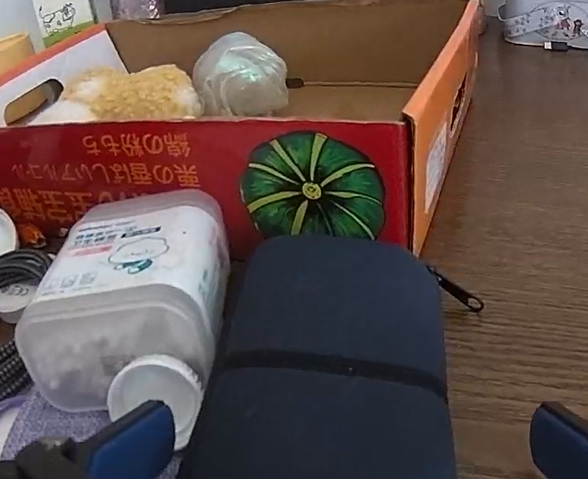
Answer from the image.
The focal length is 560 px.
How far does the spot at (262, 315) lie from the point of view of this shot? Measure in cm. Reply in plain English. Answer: In camera coordinates, the spot at (262, 315) has a depth of 16.8 cm.
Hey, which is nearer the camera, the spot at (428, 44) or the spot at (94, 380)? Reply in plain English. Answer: Measured from the camera, the closer of the spot at (428, 44) and the spot at (94, 380) is the spot at (94, 380).
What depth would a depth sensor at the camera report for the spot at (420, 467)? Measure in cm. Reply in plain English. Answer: Relative to the camera, the spot at (420, 467) sits at a depth of 12.8 cm.
